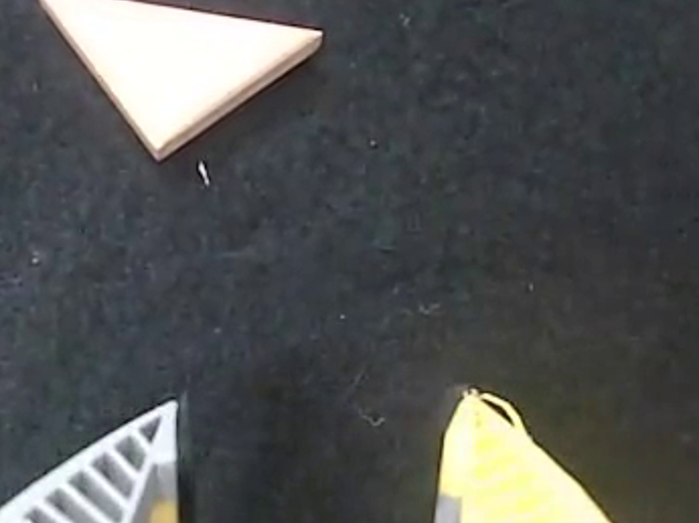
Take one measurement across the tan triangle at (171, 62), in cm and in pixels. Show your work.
Physical span ≈ 2.7 cm
Opposite edges: (156, 158), (180, 8)
Apparent span = √((180 - 156)² + (158 - 8)²) = 152 px
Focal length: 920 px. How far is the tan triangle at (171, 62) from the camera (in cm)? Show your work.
Distance from the camera = focal length × physical span / apparent span = 920 × 2.7 / 152 = 16.3 cm
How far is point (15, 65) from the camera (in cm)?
16.4
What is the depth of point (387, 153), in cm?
16.2
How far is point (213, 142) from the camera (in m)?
0.162
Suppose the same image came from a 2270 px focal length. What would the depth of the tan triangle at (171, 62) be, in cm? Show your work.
Distance from the camera = focal length × physical span / apparent span = 2270 × 2.7 / 152 = 40.3 cm
